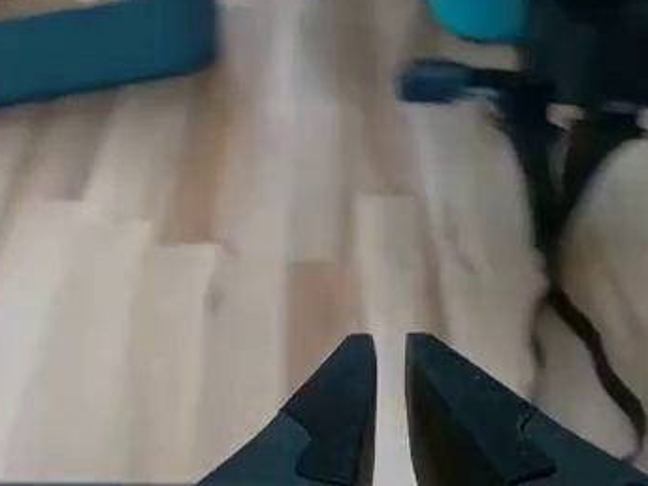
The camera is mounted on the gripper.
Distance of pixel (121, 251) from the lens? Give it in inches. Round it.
15 in

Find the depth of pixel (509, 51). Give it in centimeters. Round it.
48 cm

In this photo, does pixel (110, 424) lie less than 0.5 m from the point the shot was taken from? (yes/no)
Yes

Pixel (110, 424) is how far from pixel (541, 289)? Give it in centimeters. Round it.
23 cm

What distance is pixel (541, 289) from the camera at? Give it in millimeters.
329 mm

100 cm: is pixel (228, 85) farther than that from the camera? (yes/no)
No

